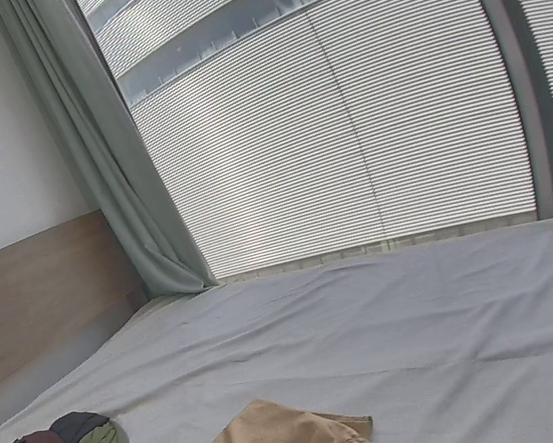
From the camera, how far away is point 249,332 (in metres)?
0.881

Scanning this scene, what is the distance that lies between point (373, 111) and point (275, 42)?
41.1 cm

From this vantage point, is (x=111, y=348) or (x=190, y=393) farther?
(x=111, y=348)

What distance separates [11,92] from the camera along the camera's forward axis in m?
1.255

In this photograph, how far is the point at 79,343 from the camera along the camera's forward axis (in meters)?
1.099

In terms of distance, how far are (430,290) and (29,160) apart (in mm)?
1449

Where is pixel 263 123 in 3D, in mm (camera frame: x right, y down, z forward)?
(-37, -357, 1350)

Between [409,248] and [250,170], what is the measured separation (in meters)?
0.620

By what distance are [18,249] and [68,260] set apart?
21.4 centimetres

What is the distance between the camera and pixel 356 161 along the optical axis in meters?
1.316

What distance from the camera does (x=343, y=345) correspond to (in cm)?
70.1

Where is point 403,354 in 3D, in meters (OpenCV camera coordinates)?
(0.234, 0.219, 0.609)

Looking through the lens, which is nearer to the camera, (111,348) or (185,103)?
(111,348)

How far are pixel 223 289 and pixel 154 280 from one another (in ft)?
1.001

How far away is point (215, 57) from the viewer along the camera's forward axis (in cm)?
134.0

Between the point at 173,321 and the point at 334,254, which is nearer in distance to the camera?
the point at 173,321

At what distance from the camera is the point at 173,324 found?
1110mm

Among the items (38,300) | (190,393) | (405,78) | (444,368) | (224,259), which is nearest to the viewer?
(444,368)

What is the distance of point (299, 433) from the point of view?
420 mm

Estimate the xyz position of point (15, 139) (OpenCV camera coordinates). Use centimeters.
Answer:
(-99.5, -40.0, 120.1)

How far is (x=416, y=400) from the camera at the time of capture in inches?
18.99

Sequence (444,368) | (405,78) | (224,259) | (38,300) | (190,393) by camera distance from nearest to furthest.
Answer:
(444,368) → (190,393) → (38,300) → (405,78) → (224,259)

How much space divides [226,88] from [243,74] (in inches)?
3.18
